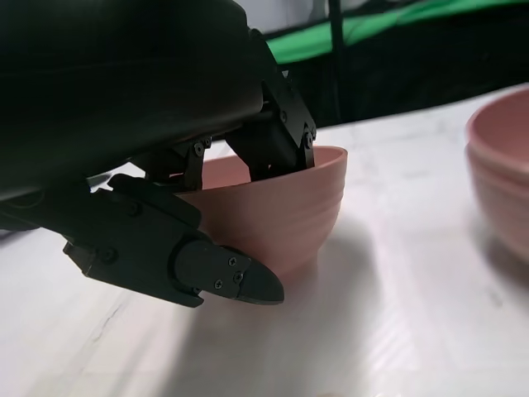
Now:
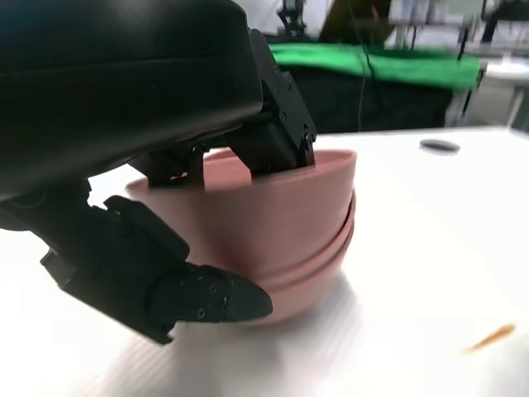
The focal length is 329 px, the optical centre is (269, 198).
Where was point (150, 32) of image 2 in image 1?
on the gripper
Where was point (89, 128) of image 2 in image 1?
on the gripper
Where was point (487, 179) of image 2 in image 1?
out of view
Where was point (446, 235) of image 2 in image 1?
out of view
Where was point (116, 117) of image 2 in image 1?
on the gripper
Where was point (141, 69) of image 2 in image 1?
on the gripper
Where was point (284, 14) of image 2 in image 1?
out of view
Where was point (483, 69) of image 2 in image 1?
out of view
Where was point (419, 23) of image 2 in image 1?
out of view
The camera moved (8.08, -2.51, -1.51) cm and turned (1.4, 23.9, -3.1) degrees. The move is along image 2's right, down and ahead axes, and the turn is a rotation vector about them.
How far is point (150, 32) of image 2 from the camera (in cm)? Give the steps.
Same point in image 1: it moves with the camera, so can't triangulate
Estimated depth ~ 6.5 cm
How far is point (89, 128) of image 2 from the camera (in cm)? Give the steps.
Same point in image 1: it moves with the camera, so can't triangulate
Estimated depth ~ 5.9 cm
